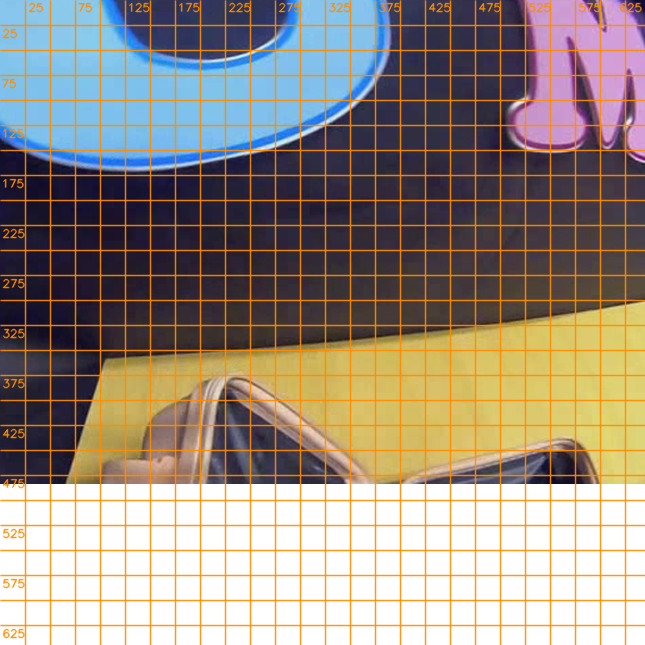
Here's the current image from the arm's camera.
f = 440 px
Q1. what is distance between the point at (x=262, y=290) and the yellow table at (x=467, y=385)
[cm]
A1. 30.7 centimeters

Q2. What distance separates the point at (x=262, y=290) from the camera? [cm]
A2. 42.7 centimeters

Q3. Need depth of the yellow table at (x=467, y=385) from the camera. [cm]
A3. 51.8 centimeters

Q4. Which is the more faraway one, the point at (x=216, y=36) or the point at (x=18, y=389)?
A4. The point at (x=18, y=389)

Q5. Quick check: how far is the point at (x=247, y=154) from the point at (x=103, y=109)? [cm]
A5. 9.8 centimeters

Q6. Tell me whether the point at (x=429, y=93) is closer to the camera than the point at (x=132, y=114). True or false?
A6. False

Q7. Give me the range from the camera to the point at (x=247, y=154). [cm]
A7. 28.6 centimeters

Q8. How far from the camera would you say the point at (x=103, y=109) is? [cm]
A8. 23.3 centimeters

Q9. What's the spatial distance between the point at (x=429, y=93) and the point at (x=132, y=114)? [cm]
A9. 21.1 centimeters

